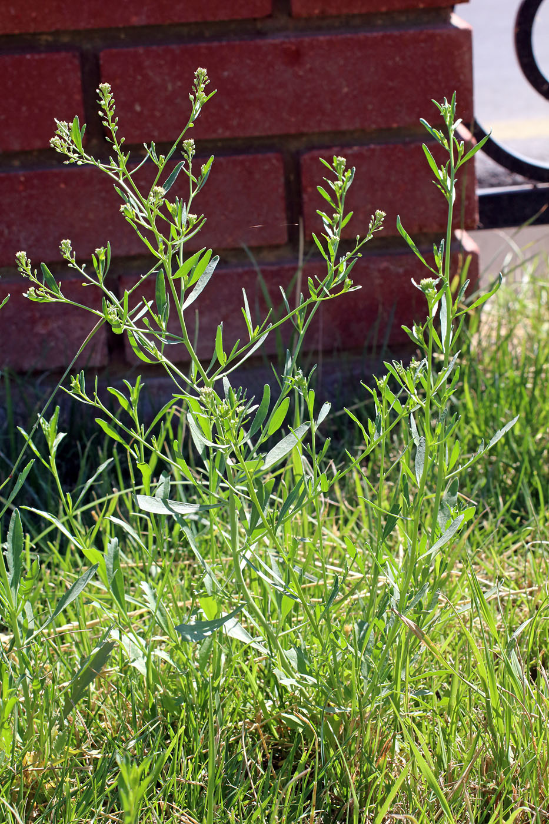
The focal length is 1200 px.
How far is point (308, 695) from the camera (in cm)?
54.3
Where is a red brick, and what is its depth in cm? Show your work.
Position in the image: (293, 82)
Endpoints: (115, 92), (471, 69)
Size in the image = sqrt((471 - 115)^2 + (92 - 69)^2) = 357 px
Real size: about 24.7 cm
Depth = focal length * real size / size in the image = 1200 * 24.7 / 357 = 83.0 cm
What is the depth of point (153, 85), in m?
0.82
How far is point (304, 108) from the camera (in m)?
0.83
